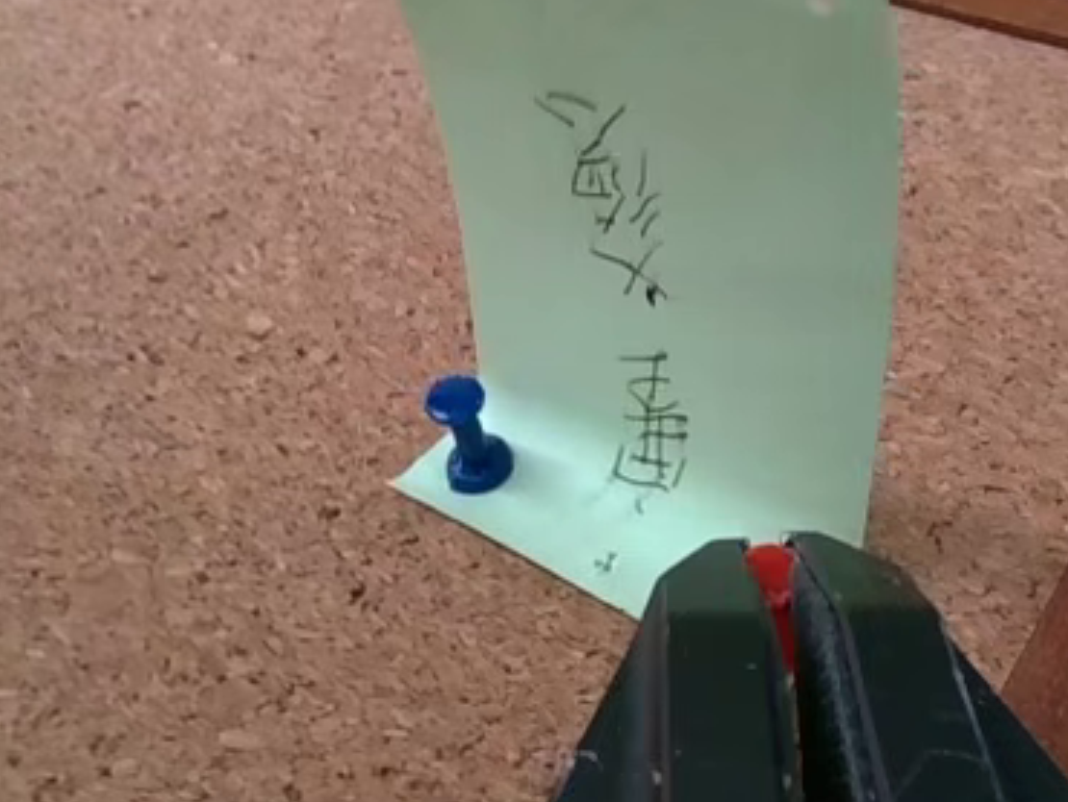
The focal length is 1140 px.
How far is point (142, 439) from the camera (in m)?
0.131
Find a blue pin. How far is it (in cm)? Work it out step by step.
Pixel: (466, 437)
Opposite edges: (451, 377), (488, 493)
Span in the image = √((488 - 451)² + (493 - 377)²) = 122 px
Real span ≈ 1.4 cm
Depth = focal length · real span / span in the image = 1140 · 1.4 / 122 = 13.1 cm
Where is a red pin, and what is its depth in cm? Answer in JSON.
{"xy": [766, 566], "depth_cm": 9.5}
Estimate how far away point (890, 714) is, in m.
0.069
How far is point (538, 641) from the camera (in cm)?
11.1
